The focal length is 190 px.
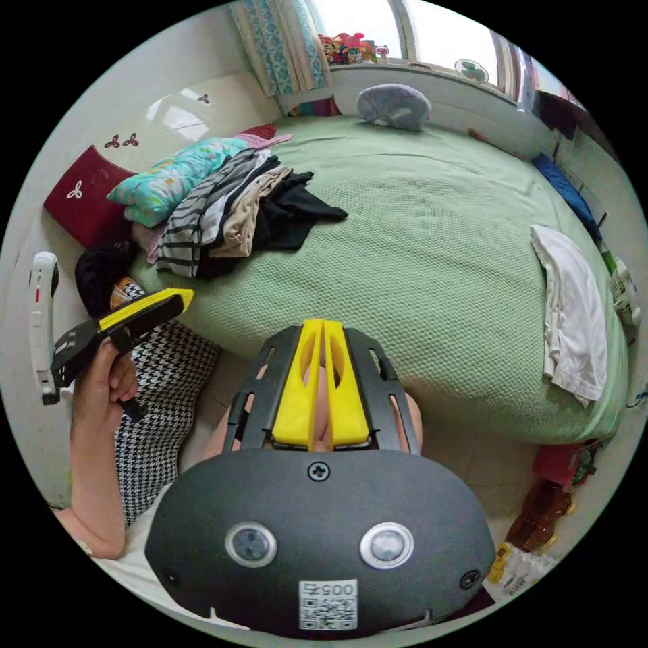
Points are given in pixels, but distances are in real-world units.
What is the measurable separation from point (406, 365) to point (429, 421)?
13.7cm

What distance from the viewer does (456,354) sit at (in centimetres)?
23.2

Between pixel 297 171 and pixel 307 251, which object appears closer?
pixel 307 251

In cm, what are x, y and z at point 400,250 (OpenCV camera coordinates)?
(13.5, -13.9, 30.8)

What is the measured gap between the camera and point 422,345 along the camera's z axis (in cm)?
24.6

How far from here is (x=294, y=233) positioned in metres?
0.357

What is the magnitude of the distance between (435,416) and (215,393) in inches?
34.70

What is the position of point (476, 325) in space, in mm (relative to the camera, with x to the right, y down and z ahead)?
(232, -3, 236)

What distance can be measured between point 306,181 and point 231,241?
282mm

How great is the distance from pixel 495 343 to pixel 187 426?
110.4 cm

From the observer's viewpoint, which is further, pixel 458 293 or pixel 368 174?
pixel 368 174

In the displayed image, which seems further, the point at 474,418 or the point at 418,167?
the point at 418,167

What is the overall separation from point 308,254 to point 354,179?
10.78 inches

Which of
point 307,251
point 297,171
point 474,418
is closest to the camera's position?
point 474,418

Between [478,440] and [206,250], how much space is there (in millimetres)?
1097

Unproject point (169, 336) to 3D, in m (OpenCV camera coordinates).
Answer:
(-0.545, 0.033, 0.518)

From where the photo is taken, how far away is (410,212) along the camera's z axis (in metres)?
0.341

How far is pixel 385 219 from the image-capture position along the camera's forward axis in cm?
34.0

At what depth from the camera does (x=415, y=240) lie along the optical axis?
0.311m

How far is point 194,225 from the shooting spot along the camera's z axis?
301 mm

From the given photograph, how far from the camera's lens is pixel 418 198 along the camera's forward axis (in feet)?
1.164

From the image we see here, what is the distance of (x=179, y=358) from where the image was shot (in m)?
0.570

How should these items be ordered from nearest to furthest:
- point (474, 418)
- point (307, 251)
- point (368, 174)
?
point (474, 418) → point (307, 251) → point (368, 174)
